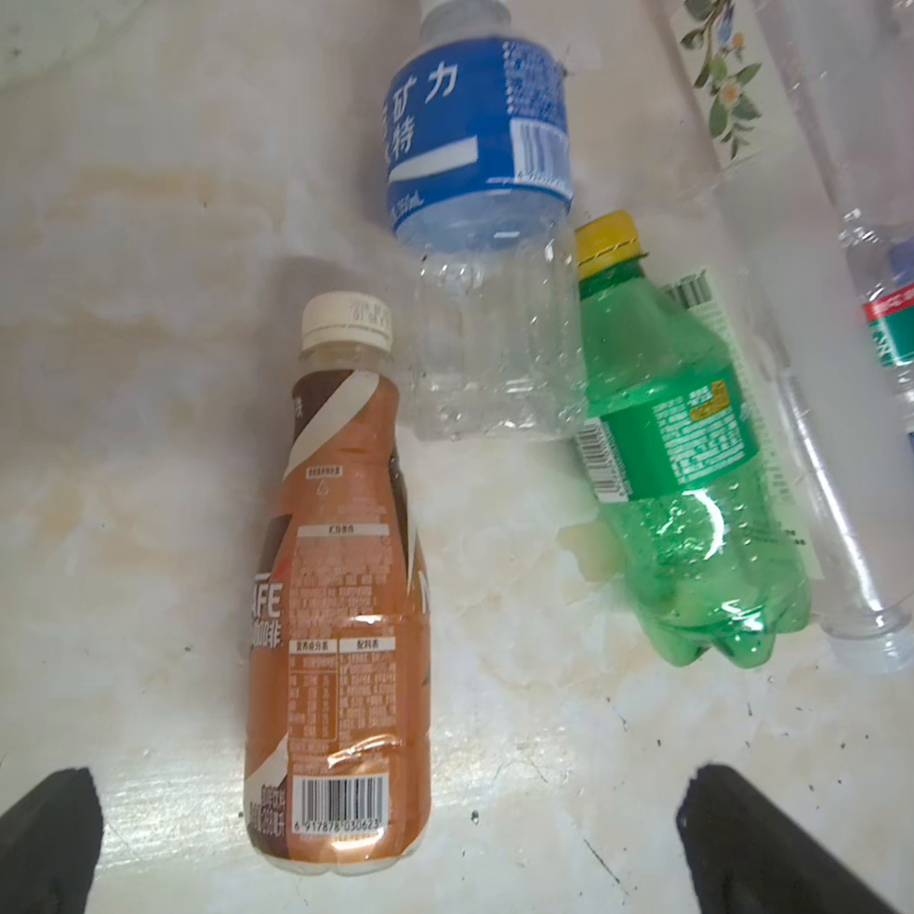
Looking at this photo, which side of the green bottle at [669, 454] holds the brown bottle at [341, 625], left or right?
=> left
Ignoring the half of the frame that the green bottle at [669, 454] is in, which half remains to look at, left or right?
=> left
